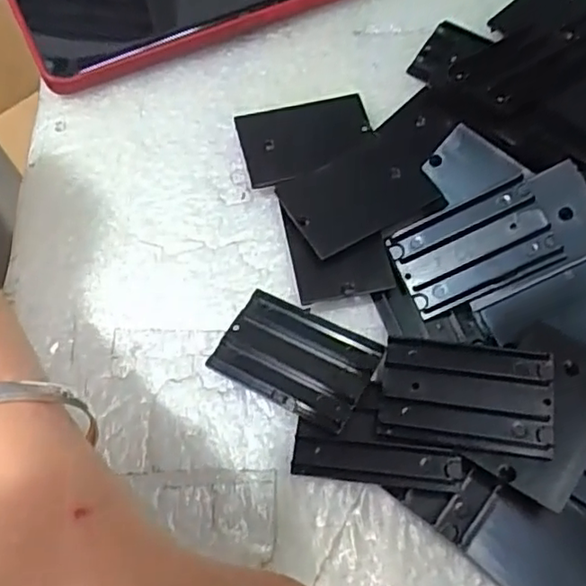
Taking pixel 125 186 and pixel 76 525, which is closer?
pixel 76 525

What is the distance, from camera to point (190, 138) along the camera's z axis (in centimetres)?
26.8

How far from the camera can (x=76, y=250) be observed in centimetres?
24.7

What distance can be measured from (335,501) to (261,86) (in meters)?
0.181

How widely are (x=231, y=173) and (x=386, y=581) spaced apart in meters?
0.165

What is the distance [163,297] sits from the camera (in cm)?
23.8

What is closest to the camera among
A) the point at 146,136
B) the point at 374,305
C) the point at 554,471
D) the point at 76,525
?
the point at 76,525

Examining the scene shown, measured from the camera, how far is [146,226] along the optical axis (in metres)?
0.250

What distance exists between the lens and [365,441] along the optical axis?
0.206 m

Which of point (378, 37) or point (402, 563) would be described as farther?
point (378, 37)

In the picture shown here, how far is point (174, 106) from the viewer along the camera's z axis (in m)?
0.275

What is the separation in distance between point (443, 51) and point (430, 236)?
96mm

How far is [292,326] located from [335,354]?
0.064 ft

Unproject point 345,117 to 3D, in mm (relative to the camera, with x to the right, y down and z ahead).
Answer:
(22, -75, 266)

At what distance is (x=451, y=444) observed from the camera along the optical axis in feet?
0.661

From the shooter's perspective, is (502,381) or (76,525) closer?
(76,525)

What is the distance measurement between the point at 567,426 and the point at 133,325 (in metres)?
0.154

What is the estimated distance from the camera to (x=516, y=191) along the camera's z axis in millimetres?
227

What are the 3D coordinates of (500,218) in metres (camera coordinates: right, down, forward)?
(0.076, -0.027, 0.228)

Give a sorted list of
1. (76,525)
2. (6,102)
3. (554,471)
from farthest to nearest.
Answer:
(6,102) > (554,471) > (76,525)

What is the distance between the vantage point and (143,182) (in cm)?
25.9

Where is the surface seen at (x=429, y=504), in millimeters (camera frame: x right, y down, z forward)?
(45, 70, 206)

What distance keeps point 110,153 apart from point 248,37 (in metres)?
0.088
